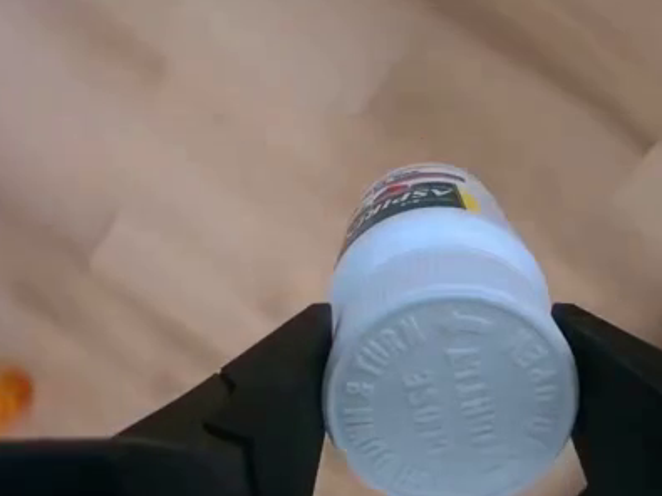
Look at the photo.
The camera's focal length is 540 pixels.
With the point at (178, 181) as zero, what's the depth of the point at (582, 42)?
-5.1 cm, approximately.
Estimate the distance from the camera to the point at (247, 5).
The point at (247, 5) sits about 31.7 cm away.
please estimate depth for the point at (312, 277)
34.8 cm from the camera.
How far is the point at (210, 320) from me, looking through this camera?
Looks like 36.4 cm.
